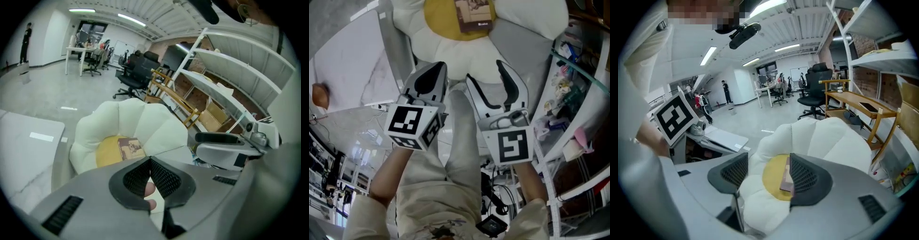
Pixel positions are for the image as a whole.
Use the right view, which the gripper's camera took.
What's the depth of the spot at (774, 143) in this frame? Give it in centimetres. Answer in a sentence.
That's 60.9 centimeters.
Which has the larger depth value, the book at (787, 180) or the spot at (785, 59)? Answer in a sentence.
I'd go with the spot at (785, 59).
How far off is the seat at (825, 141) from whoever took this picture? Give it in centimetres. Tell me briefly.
33.8 centimeters or so.
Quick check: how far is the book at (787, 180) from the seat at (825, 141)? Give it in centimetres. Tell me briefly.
About 32.9 centimeters apart.
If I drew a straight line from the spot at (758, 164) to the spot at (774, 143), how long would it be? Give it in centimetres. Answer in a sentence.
They're about 22.6 centimeters apart.
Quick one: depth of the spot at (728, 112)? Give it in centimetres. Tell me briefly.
About 352.1 centimeters.
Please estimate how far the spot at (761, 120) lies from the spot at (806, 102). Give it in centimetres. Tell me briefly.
Approximately 115.6 centimeters.
